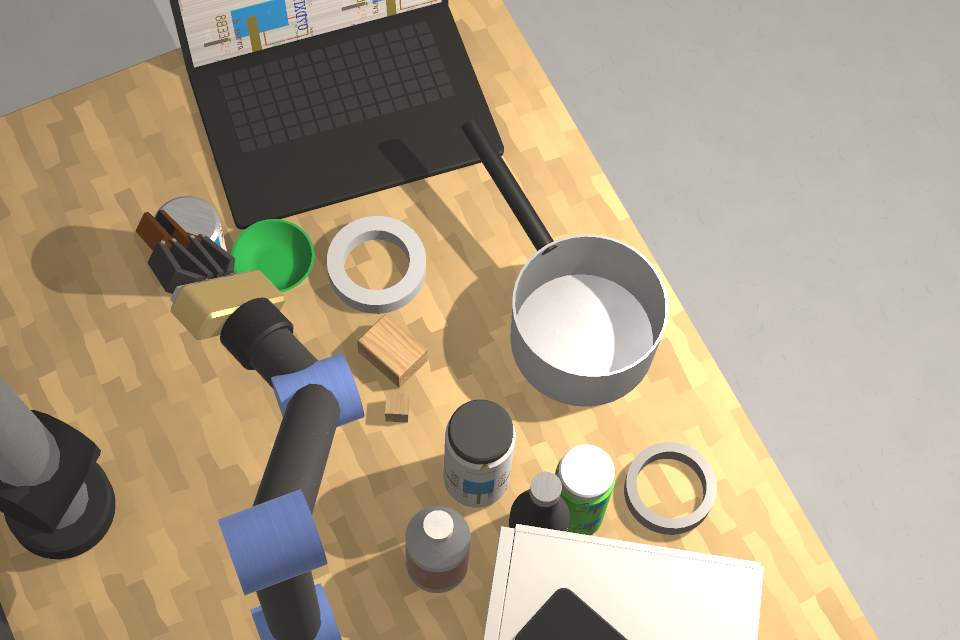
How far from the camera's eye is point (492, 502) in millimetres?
1841

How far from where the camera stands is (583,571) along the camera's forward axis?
160.6cm

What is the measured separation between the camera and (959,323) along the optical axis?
291.1cm

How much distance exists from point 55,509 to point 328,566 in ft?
0.98

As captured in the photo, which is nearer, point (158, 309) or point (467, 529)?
point (467, 529)

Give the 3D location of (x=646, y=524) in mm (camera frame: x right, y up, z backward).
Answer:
(180, -221, -1837)

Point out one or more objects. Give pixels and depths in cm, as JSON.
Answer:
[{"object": "jar", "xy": [586, 486], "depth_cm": 171.1}, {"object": "bowl", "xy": [275, 252], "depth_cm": 196.2}]

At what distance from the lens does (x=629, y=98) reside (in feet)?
10.08

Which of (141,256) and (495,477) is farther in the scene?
(141,256)

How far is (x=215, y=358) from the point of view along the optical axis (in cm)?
191.0

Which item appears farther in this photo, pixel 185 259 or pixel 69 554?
pixel 69 554

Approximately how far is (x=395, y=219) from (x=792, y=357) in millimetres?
1121

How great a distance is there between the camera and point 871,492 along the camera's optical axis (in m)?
2.78

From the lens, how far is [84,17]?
10.188ft

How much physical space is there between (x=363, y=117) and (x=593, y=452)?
546mm

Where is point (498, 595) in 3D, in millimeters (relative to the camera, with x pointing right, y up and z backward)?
(17, -258, -1594)

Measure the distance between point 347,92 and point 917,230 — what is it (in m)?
1.32

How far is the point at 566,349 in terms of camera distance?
192.4 centimetres
